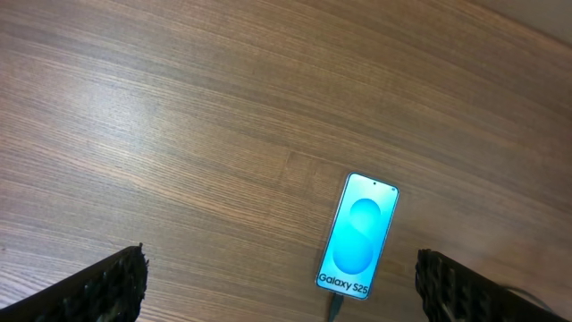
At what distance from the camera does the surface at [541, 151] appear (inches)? 16.3 in.
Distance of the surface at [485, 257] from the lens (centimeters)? 39.1 cm.
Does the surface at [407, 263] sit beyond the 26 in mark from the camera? No.
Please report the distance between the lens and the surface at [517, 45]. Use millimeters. 416 mm.
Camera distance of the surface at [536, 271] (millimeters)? 401 mm.
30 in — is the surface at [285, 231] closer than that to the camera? Yes.
